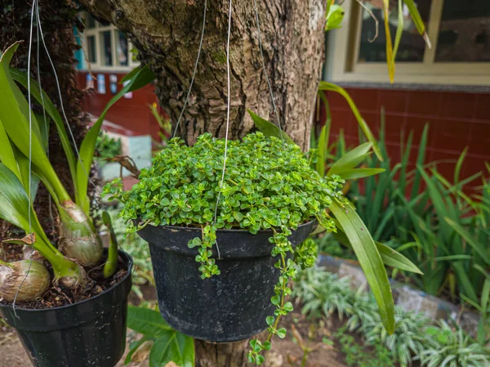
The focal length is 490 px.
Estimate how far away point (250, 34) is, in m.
0.61
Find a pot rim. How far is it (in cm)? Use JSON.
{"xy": [224, 230], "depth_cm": 54.1}
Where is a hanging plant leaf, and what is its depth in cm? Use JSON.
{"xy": [95, 129], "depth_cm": 69.0}
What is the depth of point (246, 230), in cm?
54.2
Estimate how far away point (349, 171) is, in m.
0.72
